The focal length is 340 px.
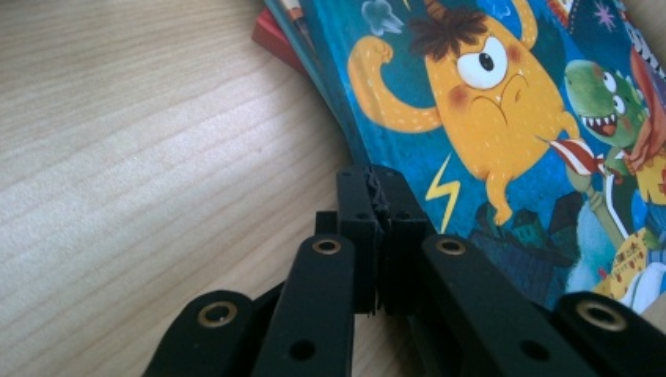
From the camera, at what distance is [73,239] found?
0.09 metres

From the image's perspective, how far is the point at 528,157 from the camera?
0.14m

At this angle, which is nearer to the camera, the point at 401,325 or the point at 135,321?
the point at 135,321

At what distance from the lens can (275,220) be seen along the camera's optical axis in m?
0.12

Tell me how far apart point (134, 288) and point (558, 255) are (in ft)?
0.49

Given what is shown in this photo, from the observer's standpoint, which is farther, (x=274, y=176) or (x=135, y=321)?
(x=274, y=176)

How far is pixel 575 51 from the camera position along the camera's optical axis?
0.18 m

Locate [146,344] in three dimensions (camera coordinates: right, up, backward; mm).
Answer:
(-52, -44, -95)

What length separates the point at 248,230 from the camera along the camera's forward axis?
11.4 cm

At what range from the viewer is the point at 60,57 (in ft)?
0.34

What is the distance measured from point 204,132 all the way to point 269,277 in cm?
5.3

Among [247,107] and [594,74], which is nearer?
[247,107]

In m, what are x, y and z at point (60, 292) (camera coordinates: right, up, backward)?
(-0.072, -0.028, -0.089)

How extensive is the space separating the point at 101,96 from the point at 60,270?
0.05 meters

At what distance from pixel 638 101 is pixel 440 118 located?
0.16m

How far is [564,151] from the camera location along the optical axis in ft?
0.51

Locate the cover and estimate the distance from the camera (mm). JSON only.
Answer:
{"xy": [501, 101], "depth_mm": 138}

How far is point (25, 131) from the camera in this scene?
0.09m
